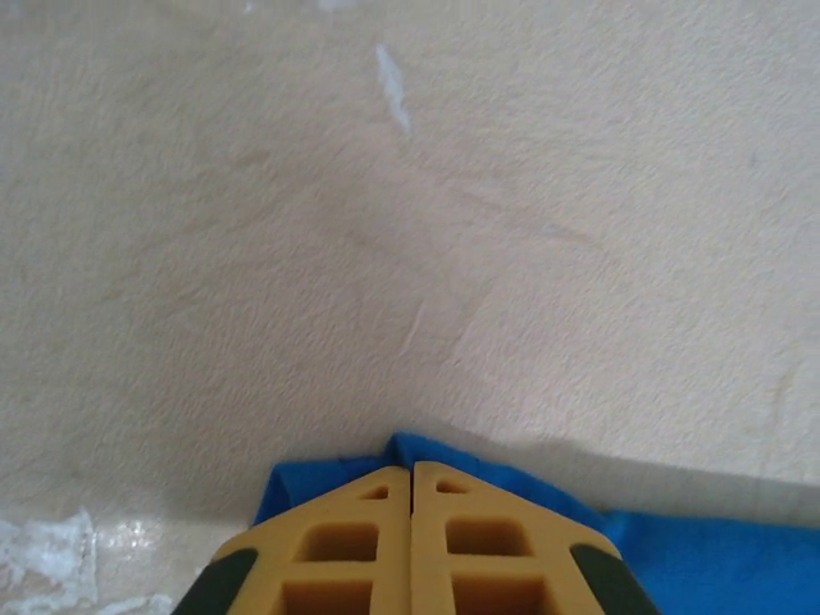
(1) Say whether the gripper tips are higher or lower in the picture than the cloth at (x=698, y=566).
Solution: higher
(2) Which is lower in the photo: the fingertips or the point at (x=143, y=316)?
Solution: the fingertips
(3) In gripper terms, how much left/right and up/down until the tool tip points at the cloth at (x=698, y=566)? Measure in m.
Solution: right 0.065, down 0.029
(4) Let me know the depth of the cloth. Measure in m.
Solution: 0.110
